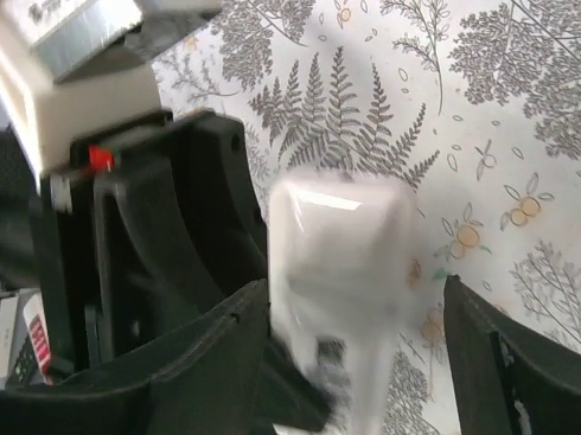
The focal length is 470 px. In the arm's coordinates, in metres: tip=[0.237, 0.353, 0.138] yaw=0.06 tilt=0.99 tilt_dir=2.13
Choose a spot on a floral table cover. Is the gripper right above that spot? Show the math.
Floral table cover: at (546, 87)
Going straight down, the gripper lands at: (357, 291)
Offset right in the picture ≈ 0.027 m
Offset up in the picture ≈ 0.086 m
Picture right, in the arm's axes = (cos(yaw), sin(yaw)) = (cos(0.06), sin(0.06)) = (0.998, 0.060)
Picture up, in the arm's axes = (-sin(yaw), cos(yaw)) = (-0.060, 0.998)
Move = offset right * picture right + offset up * picture up = 0.027 * (0.998, 0.060) + 0.086 * (-0.060, 0.998) = (0.022, 0.087) m
Goal = tip + move = (0.237, 0.353) + (0.022, 0.087) = (0.259, 0.440) m
Distance to move = sqrt(0.022^2 + 0.087^2) = 0.090 m
Lined up (within 0.02 m)? 0.090 >= 0.02, so no
